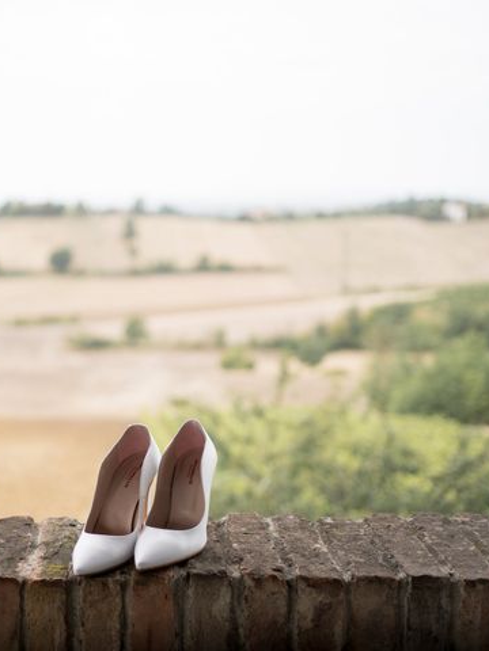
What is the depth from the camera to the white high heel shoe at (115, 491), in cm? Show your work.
Edge pixels: (143, 425), (94, 575)
Physical span parallel to the image plane ≈ 25.5 cm
Apparent span = √((143 − 94)² + (575 − 425)²) = 158 px
Focal length ≈ 910 px
Distance = focal length × physical span ÷ apparent span = 910 × 25.5 ÷ 158 = 146.9 cm
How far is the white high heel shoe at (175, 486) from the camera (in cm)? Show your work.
Edge pixels: (196, 421), (151, 570)
Physical span parallel to the image plane ≈ 24.8 cm
Apparent span = √((196 − 151)² + (570 − 421)²) = 156 px
Distance = focal length × physical span ÷ apparent span = 910 × 24.8 ÷ 156 = 144.7 cm
